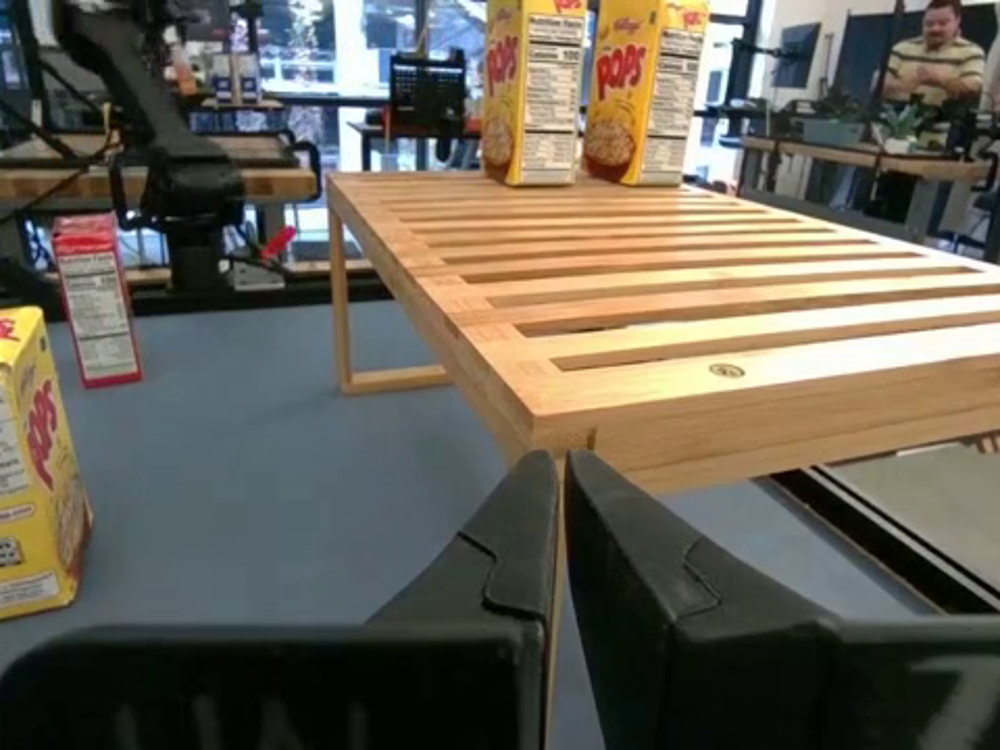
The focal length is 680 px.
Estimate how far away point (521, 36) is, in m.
0.401
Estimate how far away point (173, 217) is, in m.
0.668
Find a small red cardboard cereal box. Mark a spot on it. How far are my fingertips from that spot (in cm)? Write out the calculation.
Where the fingertips would meet: at (571, 485), depth ≈ 10.9 cm
Small red cardboard cereal box: at (92, 284), depth ≈ 50.8 cm
Ahead = object depth - fingertip depth = 50.8 - 10.9 = 39.9 cm
Right of the fingertips ≈ -32.3 cm
Down from the fingertips ≈ -8.4 cm
Distance = √(ahead² + right² + down²) = √(39.9² + (-32.3)² + (-8.4)²) = 52.0 cm
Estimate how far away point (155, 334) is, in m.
0.663
